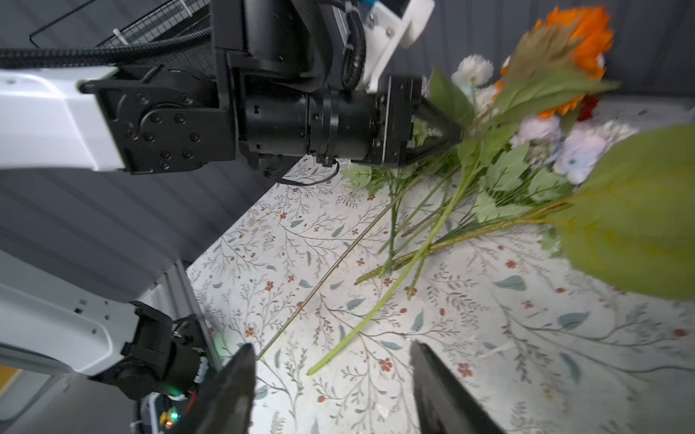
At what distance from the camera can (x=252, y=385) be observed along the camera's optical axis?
0.075 m

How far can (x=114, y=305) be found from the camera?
0.983ft

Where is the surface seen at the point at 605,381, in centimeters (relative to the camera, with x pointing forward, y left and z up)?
(24.5, -23.6, -14.1)

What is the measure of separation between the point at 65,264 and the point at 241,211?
14.21 inches

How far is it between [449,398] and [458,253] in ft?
1.066

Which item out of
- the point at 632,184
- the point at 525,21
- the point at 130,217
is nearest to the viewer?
the point at 632,184

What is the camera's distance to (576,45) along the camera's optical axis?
26.1 cm

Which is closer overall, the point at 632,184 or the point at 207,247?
the point at 632,184

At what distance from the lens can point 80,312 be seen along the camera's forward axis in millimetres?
265

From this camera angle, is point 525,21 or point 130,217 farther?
point 130,217

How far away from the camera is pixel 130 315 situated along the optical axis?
312mm

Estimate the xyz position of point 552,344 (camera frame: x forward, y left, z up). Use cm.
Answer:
(27.4, -21.1, -12.4)

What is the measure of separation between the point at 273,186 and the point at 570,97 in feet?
1.912

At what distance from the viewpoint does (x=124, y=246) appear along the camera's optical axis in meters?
0.545

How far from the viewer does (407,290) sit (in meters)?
0.364

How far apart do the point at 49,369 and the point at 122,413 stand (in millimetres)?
260

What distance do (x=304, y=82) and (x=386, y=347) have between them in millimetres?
301

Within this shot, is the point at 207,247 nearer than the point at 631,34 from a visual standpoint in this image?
No

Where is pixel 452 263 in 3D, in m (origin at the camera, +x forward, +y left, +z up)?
(0.363, -0.146, -0.061)

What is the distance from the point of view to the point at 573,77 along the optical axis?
26.1cm

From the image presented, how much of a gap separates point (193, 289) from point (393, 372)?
1.487 ft

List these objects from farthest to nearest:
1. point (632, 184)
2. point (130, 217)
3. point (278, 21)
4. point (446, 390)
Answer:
point (130, 217) > point (632, 184) > point (278, 21) > point (446, 390)

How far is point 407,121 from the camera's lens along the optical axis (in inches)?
7.73
